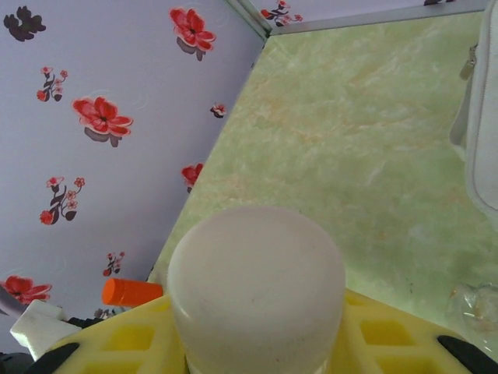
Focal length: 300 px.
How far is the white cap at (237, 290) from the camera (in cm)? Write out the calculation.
Real span ≈ 3.7 cm
Opposite edges: (169, 290), (344, 290)
Apparent span = 344 - 169 = 175 px
Depth = focal length * real span / apparent span = 300 * 3.7 / 175 = 6.3 cm
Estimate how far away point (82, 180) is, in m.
0.631
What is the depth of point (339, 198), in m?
0.443
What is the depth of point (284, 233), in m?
0.072
